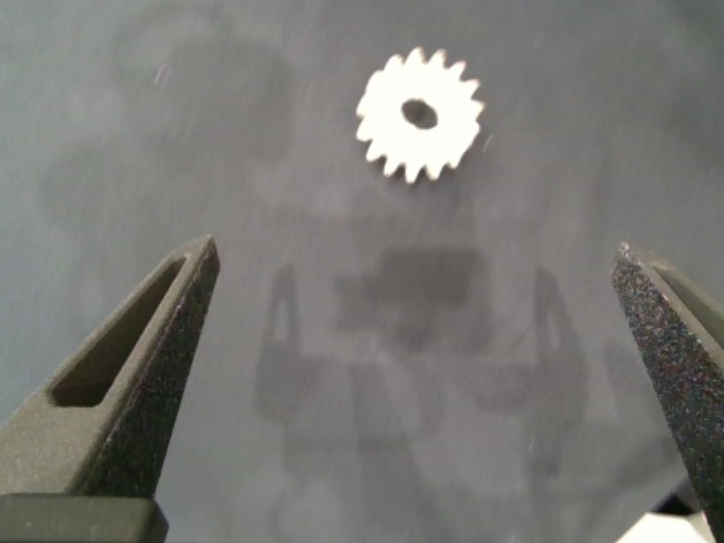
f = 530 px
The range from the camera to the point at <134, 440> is 81 millimeters.
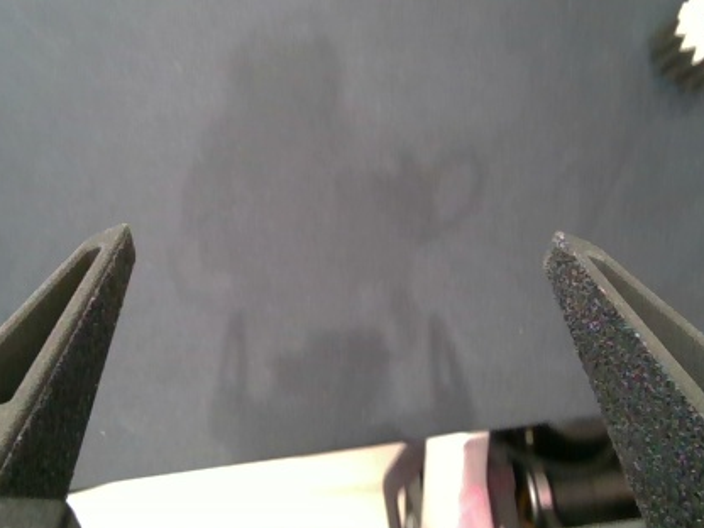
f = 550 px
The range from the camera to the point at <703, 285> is 295 millimeters.
